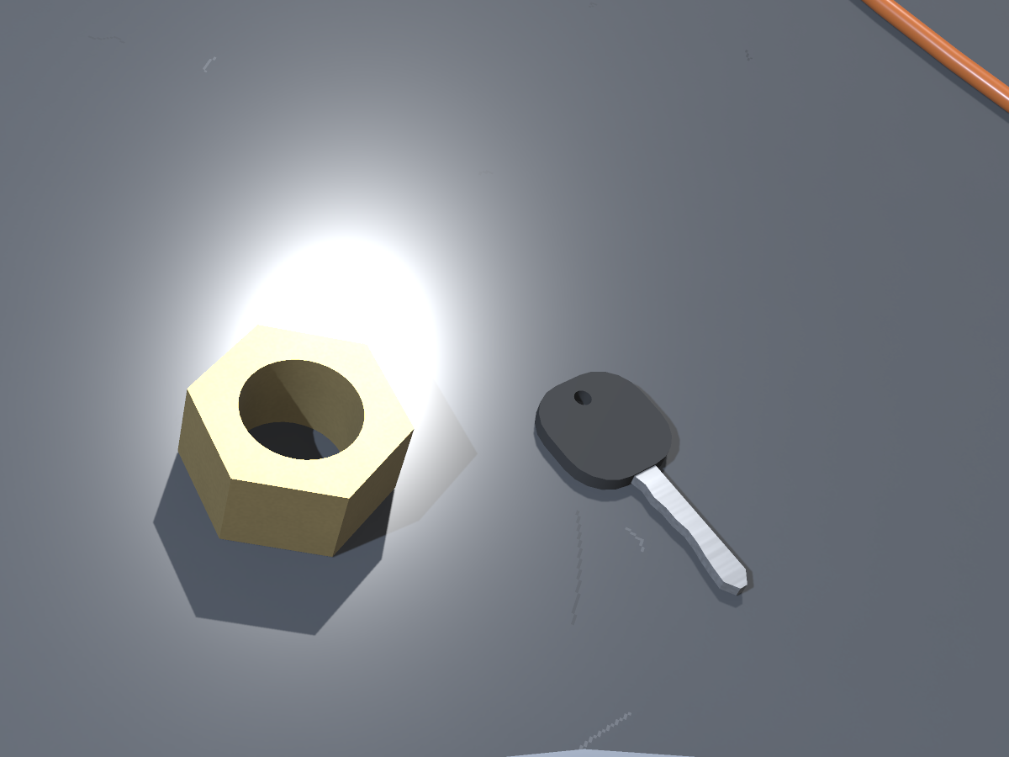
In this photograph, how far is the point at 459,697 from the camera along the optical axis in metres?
0.322

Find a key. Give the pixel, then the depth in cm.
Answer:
(626, 456), 36.4 cm

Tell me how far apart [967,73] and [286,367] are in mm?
241

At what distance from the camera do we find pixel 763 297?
41.0 cm

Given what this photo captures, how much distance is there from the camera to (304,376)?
0.342 m

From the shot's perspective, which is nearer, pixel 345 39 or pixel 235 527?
pixel 235 527

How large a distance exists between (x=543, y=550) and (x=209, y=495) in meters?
0.069

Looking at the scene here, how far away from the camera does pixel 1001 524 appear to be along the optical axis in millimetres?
382

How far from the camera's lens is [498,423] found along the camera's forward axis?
366mm

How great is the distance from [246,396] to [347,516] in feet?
0.108

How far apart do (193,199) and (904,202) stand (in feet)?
0.606

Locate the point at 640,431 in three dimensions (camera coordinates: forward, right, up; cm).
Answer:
(36.9, 2.9, -1.1)

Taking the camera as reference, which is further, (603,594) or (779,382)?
(779,382)

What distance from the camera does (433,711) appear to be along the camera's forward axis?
0.319 meters

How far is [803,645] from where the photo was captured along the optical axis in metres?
0.348

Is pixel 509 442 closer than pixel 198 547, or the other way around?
pixel 198 547

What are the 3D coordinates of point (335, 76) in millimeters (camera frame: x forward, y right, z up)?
(424, -42, 75)

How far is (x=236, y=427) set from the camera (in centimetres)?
32.3
